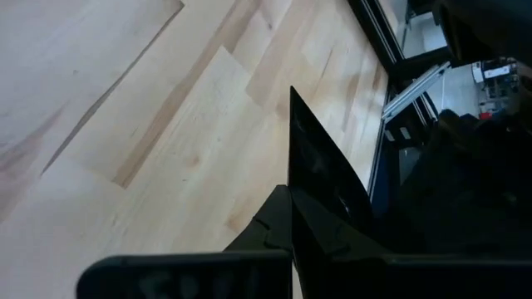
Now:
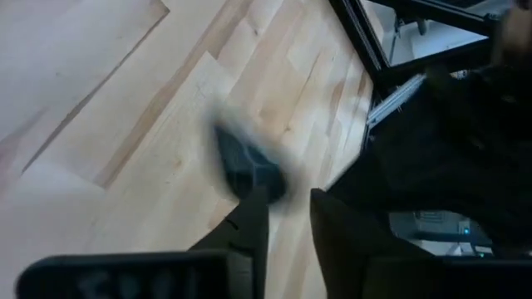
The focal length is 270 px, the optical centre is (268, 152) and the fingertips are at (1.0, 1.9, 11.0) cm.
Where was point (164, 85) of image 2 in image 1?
[179, 81]
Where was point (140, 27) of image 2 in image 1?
[155, 23]
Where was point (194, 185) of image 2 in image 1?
[212, 182]
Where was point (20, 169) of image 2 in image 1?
[41, 168]
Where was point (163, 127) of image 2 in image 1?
[180, 123]
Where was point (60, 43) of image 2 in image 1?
[75, 40]
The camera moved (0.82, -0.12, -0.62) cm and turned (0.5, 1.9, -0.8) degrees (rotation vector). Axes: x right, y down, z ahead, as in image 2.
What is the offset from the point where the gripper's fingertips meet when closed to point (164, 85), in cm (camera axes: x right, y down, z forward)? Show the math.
In image 1: (179, 81)
Lens distortion: small
With the camera's turn undone = (179, 81) rotated by (-0.5, -1.9, 0.8) degrees = (170, 81)
Parallax in x = 170 − 164 = 6 px, too small to triangulate
Estimated depth ≈ 22.4 cm
Right of the camera = (x − centre x) × depth / focal length = (164 − 268) × 22.4 / 270 = -8.6 cm
Down from the camera = (y − centre y) × depth / focal length = (85 − 152) × 22.4 / 270 = -5.6 cm
Offset = (right, down, depth) − fingertips = (-8.6, -5.6, 22.4) − (1.0, 1.9, 11.0) = (-9.6, -7.5, 11.4) cm
Between the fingers? no
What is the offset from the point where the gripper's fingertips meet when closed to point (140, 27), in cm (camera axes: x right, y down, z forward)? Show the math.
In image 1: (155, 23)
Lens distortion: small
With the camera's turn undone = (155, 23) rotated by (-0.5, -1.9, 0.8) degrees = (147, 22)
Parallax in x = 147 − 140 = 7 px, too small to triangulate
Estimated depth ≈ 21.4 cm
Right of the camera = (x − centre x) × depth / focal length = (140 − 268) × 21.4 / 270 = -10.1 cm
Down from the camera = (y − centre y) × depth / focal length = (27 − 152) × 21.4 / 270 = -9.9 cm
Offset = (right, down, depth) − fingertips = (-10.1, -9.9, 21.4) − (1.0, 1.9, 11.0) = (-11.1, -11.8, 10.4) cm
Between the fingers? no
